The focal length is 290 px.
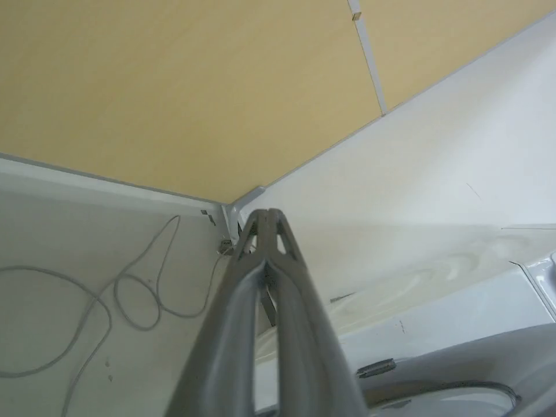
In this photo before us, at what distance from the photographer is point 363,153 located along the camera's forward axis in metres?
1.10

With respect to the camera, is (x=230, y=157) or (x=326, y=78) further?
(x=230, y=157)

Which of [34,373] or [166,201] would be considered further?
[166,201]

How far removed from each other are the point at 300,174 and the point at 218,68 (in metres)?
0.71

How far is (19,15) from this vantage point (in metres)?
0.33

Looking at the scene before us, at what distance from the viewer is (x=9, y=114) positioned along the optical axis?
1.492ft

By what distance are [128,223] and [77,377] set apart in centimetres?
40.7

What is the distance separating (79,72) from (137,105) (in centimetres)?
12.1

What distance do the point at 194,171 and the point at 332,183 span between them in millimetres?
546

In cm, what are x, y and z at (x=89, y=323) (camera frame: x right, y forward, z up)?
(-40.6, 59.9, -24.8)

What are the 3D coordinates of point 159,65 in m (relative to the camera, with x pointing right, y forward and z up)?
(-0.210, 0.486, 0.253)

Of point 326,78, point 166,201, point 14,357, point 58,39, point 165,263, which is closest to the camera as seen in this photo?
point 58,39

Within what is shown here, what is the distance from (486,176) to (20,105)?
119.8 centimetres

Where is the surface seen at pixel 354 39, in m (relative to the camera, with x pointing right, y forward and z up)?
(0.165, 0.606, 0.368)

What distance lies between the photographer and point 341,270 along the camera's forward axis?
1.10 m

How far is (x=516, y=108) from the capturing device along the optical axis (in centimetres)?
85.4

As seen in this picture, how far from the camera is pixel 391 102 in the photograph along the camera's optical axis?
93.6 cm

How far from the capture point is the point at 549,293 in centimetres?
40.1

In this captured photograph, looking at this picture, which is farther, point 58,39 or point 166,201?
point 166,201

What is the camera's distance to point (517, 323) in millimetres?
411

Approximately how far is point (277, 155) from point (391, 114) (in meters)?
0.47

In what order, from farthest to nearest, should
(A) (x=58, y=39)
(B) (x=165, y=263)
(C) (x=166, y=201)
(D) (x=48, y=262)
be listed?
(C) (x=166, y=201)
(B) (x=165, y=263)
(D) (x=48, y=262)
(A) (x=58, y=39)

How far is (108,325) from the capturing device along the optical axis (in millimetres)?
630
